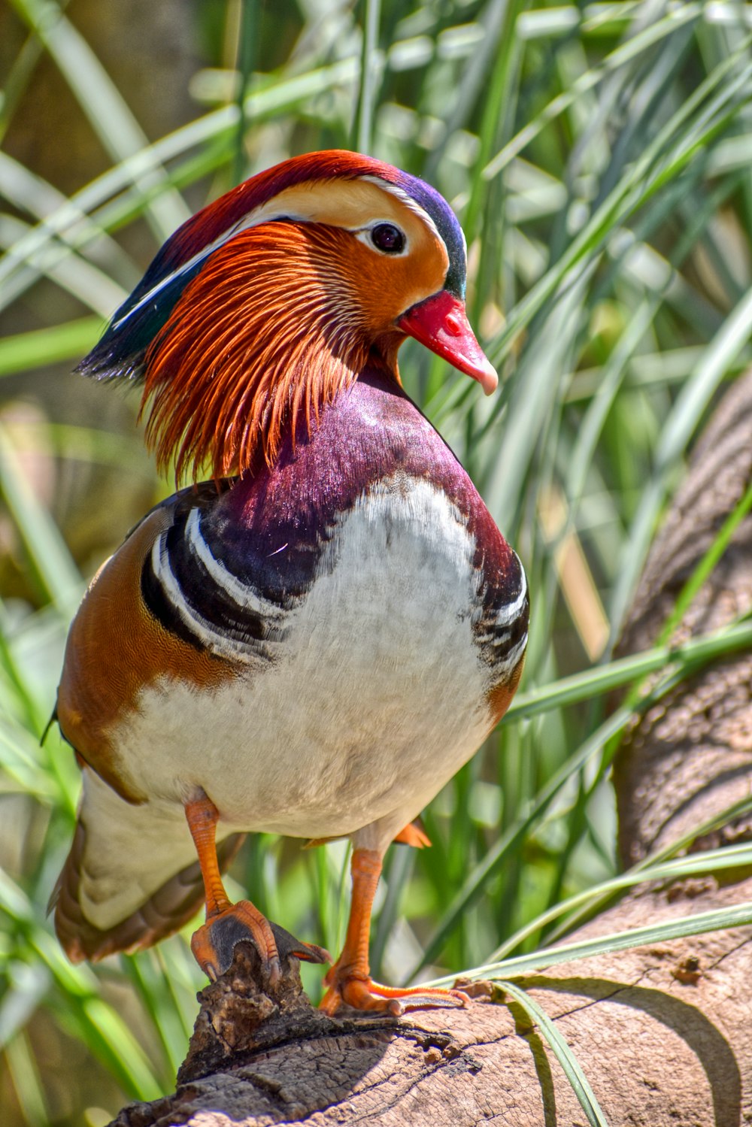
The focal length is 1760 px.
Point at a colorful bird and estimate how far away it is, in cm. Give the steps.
Location: (284, 571)
Opposite edges: (223, 969), (345, 158)
Apparent span = √((345 - 223)² + (969 - 158)²) = 820 px
True span ≈ 26.0 cm
Depth = focal length × true span / apparent span = 1760 × 26.0 / 820 = 55.8 cm
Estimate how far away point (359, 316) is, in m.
0.573
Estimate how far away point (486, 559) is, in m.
0.554
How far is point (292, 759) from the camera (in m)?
0.547
